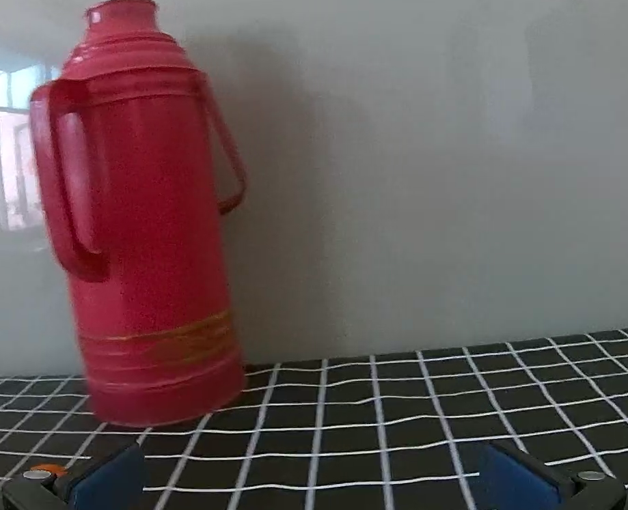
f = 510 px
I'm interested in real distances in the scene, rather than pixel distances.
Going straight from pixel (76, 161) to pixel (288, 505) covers 28.1 cm.
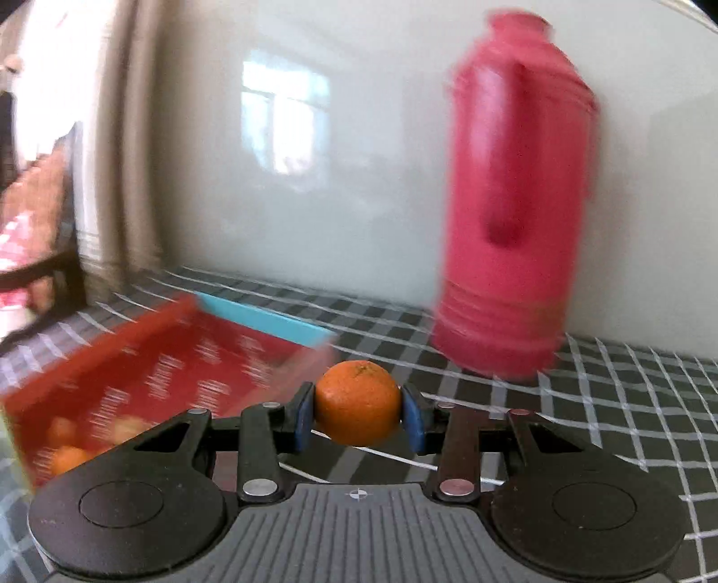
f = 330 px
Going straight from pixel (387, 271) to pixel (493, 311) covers 21.0 cm.
